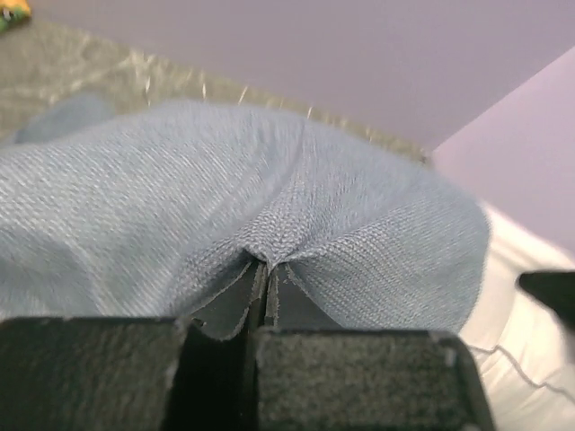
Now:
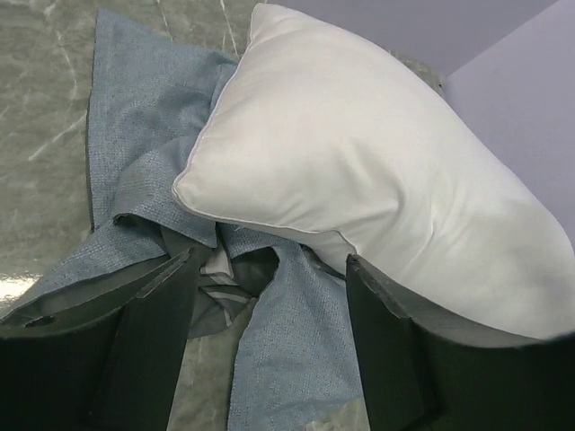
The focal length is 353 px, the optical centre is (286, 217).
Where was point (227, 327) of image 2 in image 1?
hidden
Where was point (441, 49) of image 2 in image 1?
[417, 129]
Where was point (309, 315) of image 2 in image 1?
hidden
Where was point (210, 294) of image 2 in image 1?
hidden
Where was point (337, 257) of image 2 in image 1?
hidden
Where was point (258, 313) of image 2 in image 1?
hidden
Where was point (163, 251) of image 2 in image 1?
hidden
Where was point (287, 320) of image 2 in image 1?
hidden
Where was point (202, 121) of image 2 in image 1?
hidden
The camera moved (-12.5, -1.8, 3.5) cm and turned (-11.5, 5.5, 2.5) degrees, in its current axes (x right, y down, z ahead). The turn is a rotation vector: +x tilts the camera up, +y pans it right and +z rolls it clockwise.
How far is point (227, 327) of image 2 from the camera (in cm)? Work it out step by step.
Match in image 1: hidden, so can't triangulate
Depth by eye ≈ 38.7 cm
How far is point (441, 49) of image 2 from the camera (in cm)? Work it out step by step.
Match in image 1: (417, 129)
Lens distortion: small
Without the rotation = (417, 129) rotated by (11.5, -5.5, -2.5) degrees = (382, 47)
Parallax in x = 382 - 441 = -59 px
Pixels from centre = 382 - 286 = 96 px
Depth = (focal length * move right - pixels from centre * move ahead) / parallax = (353 * (-12.5) - 96 * 3.5) / (-59) = (-4412.5 - 336) / (-59) = -4748.5 / (-59) = 80.5 cm
